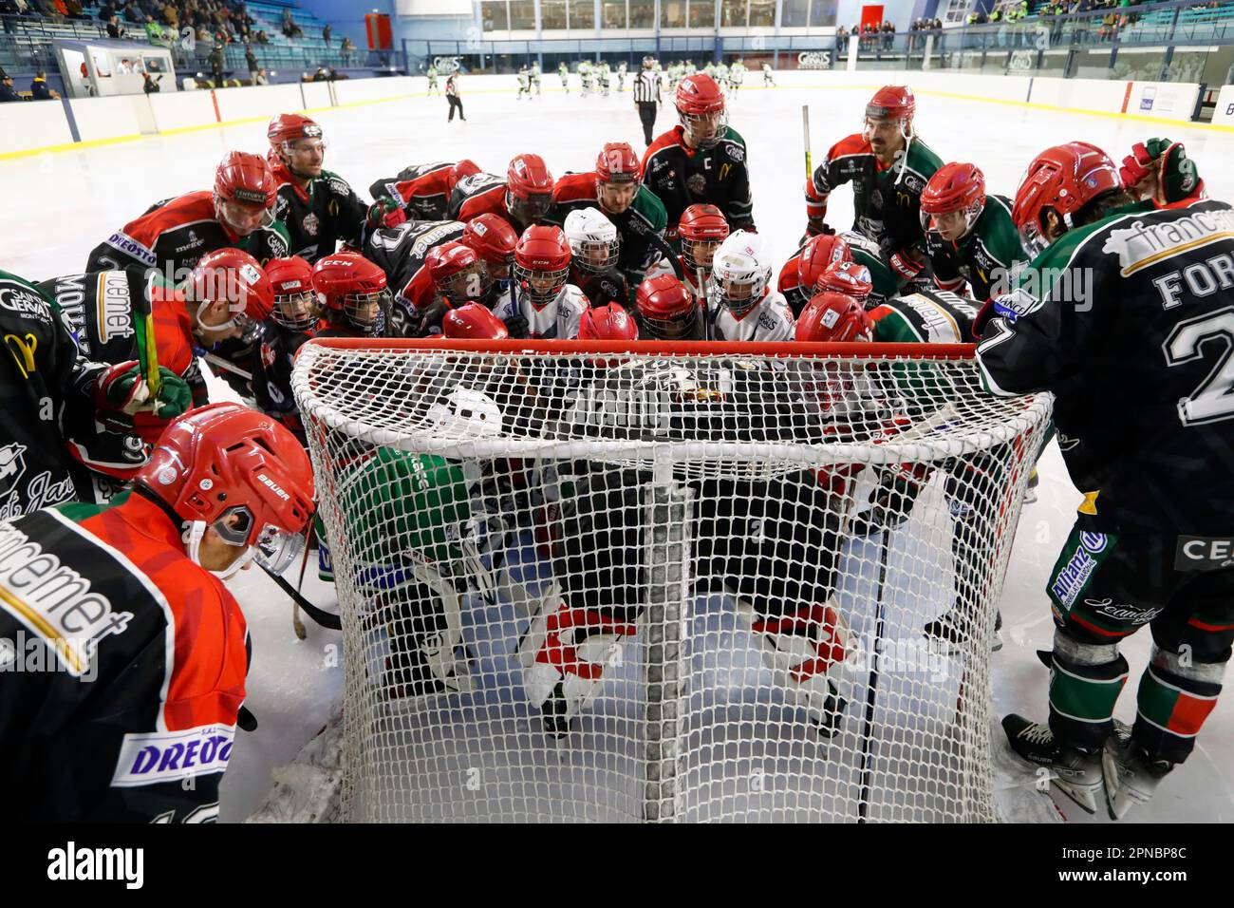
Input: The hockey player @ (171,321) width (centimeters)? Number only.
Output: 59.1
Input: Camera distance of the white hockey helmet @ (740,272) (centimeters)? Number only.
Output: 302.1
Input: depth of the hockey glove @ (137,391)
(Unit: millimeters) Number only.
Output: 2312
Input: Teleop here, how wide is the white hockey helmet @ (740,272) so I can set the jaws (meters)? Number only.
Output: 0.209
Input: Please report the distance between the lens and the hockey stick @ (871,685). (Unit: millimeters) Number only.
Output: 2302
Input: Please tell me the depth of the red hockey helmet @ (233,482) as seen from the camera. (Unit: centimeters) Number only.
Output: 168.6
